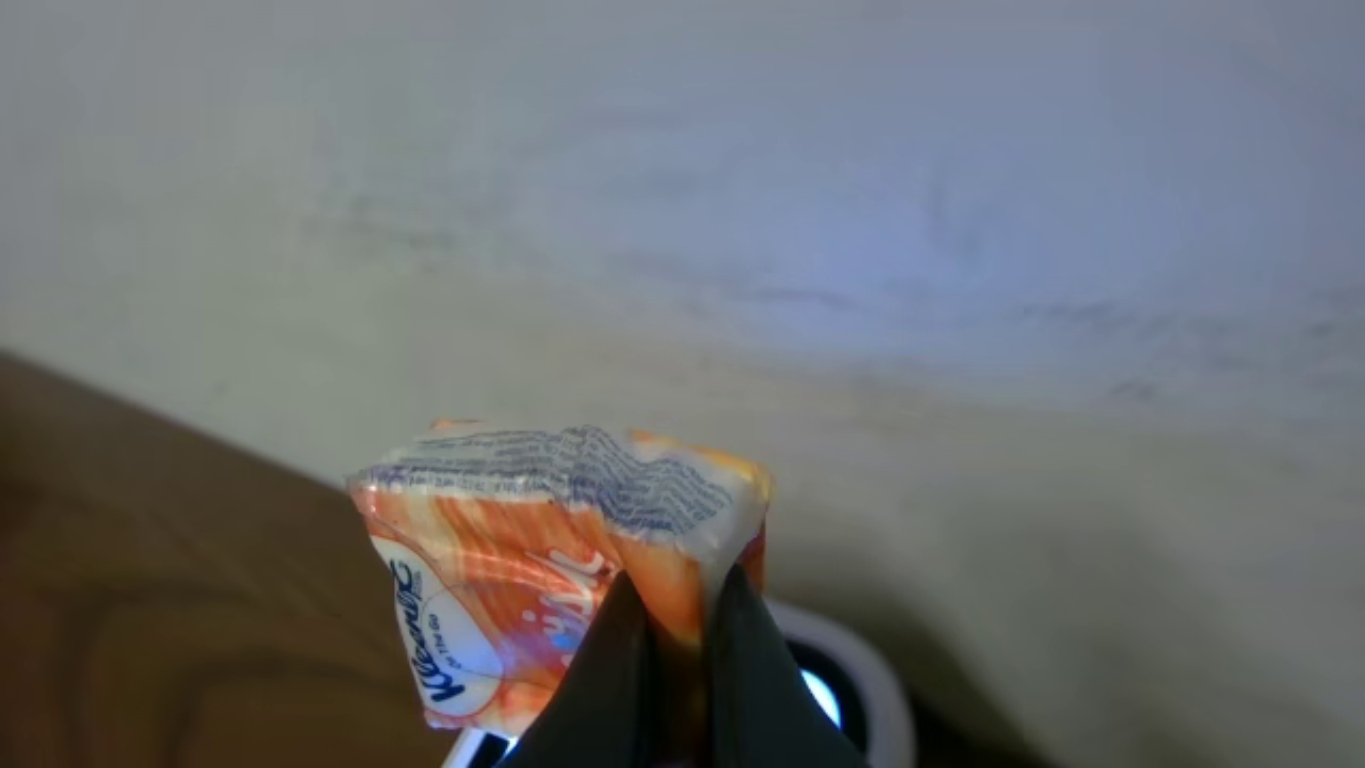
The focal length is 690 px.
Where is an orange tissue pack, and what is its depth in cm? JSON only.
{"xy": [515, 513], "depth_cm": 10.0}
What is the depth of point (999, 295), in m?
0.146
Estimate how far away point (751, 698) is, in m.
0.062
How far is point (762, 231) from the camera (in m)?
0.167
